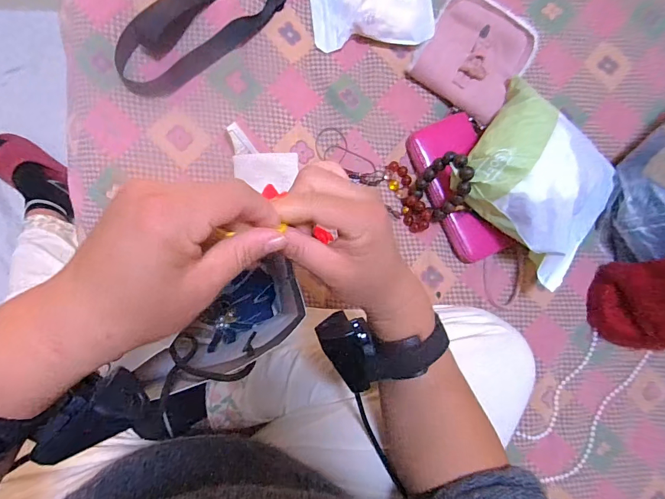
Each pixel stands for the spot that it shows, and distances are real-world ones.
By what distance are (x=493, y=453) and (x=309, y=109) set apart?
438mm

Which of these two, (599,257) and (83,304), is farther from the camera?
(599,257)

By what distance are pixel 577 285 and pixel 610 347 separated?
9.3 cm

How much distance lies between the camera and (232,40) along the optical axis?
0.499 m

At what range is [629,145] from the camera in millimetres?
540

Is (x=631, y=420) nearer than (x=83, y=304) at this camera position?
No

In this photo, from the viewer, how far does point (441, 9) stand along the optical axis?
52.8 cm

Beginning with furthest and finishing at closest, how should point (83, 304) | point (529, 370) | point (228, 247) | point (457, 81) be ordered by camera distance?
point (457, 81) → point (529, 370) → point (228, 247) → point (83, 304)

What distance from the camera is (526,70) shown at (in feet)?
1.788

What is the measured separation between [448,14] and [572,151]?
0.249 metres

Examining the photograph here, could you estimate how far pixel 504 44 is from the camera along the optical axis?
52.8 centimetres

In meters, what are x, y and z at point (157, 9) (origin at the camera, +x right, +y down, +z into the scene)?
(-0.213, -0.292, 0.472)

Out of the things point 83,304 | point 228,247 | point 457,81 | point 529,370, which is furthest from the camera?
point 457,81

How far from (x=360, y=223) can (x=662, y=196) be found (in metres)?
0.455

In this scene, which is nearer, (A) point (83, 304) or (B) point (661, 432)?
(A) point (83, 304)

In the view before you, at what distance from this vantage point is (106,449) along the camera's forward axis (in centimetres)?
41.0

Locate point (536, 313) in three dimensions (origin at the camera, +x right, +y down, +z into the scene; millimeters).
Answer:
(279, 88, 529)

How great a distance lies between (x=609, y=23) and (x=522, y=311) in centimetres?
45.9

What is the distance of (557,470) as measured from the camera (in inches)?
20.68

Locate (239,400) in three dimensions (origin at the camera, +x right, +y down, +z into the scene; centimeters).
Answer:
(-10.6, 17.2, 44.1)

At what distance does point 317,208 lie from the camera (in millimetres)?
242

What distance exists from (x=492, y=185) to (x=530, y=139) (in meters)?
0.067

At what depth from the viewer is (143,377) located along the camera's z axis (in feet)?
0.968
